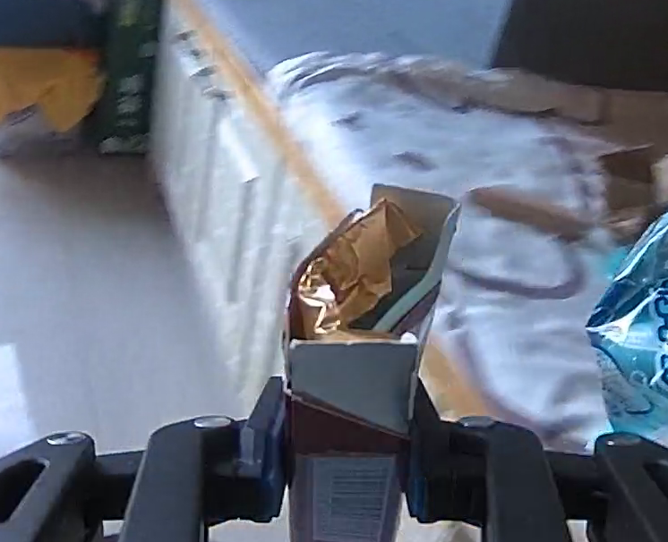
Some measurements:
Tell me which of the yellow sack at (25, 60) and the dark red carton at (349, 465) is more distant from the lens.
the yellow sack
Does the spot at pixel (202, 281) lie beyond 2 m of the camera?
no
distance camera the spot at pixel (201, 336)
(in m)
1.08 m
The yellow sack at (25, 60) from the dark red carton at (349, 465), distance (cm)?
136 cm
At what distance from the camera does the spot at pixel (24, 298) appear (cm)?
107 cm
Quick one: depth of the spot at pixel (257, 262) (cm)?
79 cm
